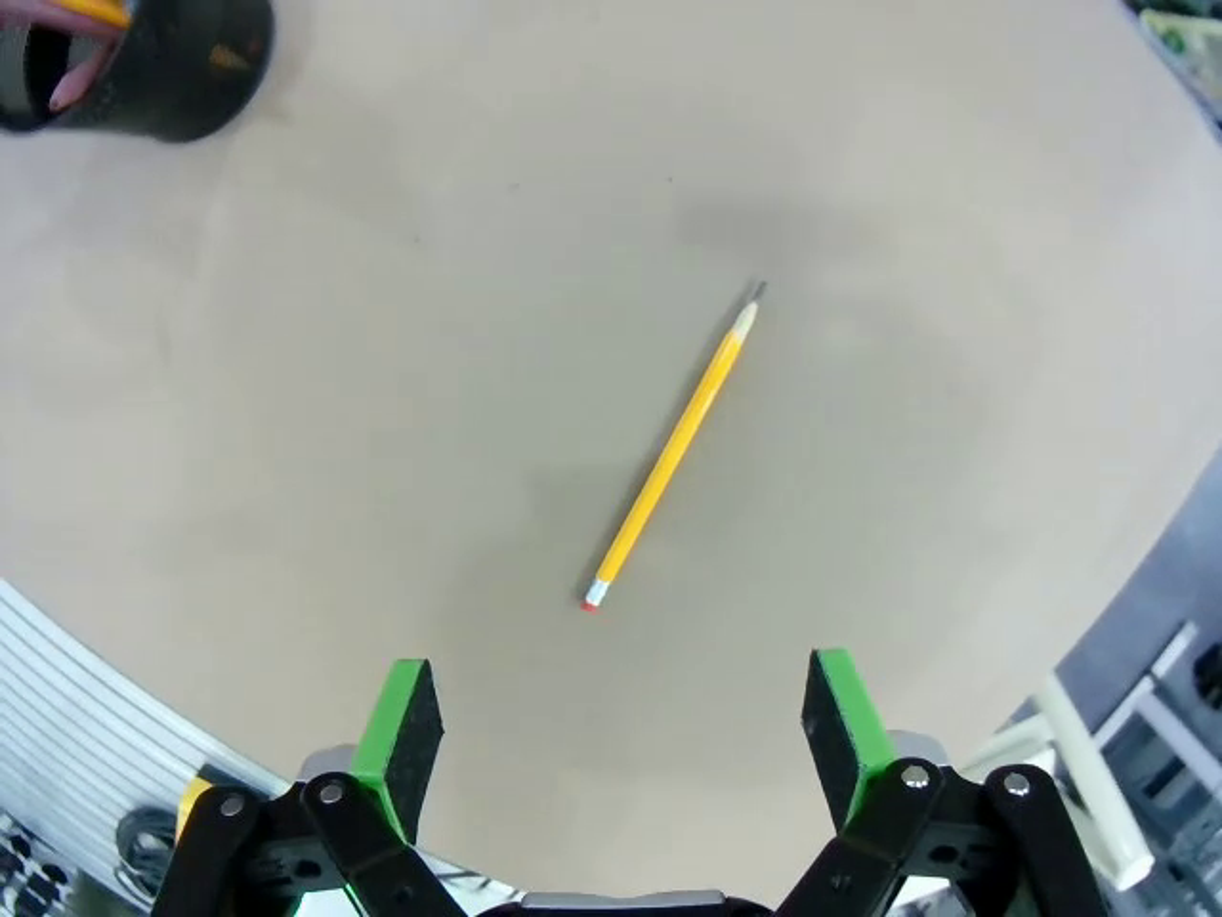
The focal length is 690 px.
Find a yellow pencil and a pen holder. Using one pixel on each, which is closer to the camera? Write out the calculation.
Yellow pencil: pixel (722, 362), depth ≈ 26.9 cm
Pen holder: pixel (184, 67), depth ≈ 17.7 cm
Comparison: 17.7 < 26.9
Answer: pen holder
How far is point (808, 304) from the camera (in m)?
0.27
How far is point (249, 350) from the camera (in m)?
0.27
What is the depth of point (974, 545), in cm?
30.7
